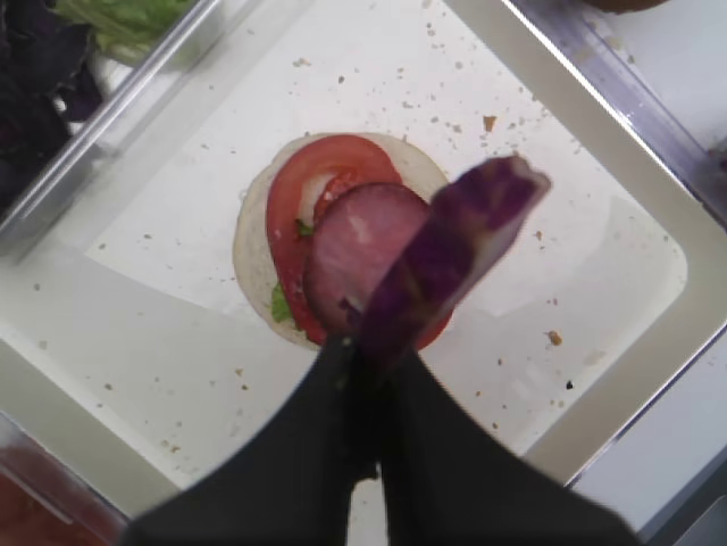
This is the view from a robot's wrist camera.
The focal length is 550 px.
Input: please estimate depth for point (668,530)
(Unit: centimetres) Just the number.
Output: 26.4
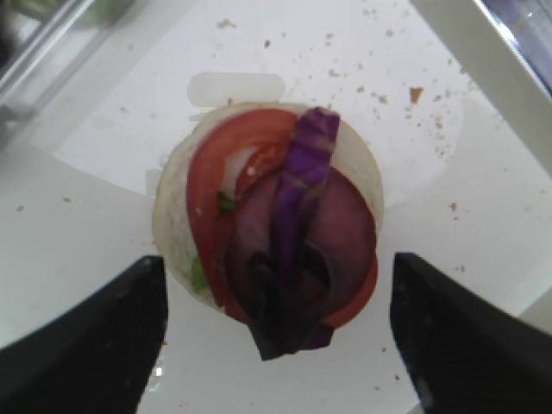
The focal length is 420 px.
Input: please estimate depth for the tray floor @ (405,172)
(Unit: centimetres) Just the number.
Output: 18.7
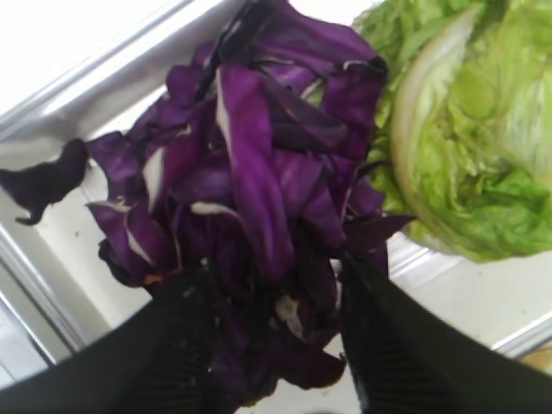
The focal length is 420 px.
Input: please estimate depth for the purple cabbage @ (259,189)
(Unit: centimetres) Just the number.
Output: 12.9
